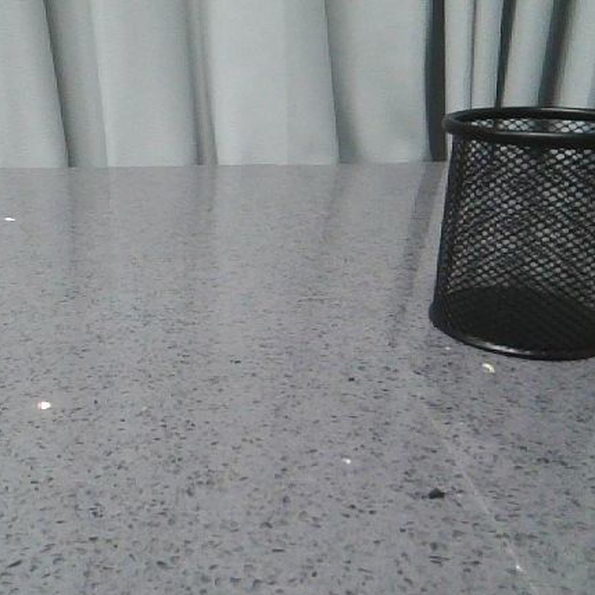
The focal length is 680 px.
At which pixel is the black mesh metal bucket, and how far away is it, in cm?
(534, 246), 28.1 cm
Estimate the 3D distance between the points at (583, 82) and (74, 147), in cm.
53.0
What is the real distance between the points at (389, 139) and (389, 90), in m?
0.05
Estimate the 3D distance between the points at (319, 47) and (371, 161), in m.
0.14
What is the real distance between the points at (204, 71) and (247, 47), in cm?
7.1
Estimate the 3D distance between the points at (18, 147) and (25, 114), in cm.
3.4
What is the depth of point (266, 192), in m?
0.72
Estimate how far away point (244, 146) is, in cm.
70.2
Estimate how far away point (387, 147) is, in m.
0.74
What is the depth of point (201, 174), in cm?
76.5
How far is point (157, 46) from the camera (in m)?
0.66
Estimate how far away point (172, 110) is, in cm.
68.9
